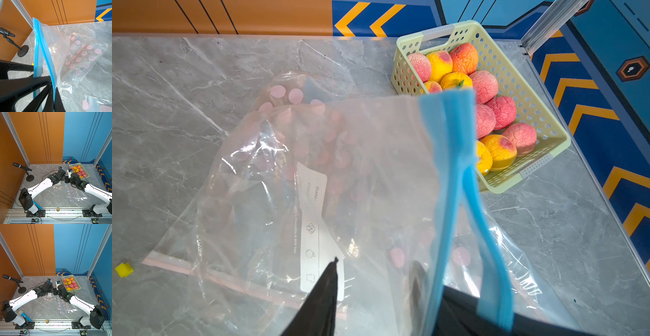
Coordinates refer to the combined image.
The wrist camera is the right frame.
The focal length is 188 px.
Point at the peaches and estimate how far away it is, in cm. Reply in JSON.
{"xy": [484, 87], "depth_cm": 37.8}
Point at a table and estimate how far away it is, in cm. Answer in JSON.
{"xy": [169, 116], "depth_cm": 30.4}
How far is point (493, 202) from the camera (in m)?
0.359
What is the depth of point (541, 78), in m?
0.572
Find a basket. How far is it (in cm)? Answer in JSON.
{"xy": [531, 110], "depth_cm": 36.6}
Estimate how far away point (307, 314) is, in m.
0.063
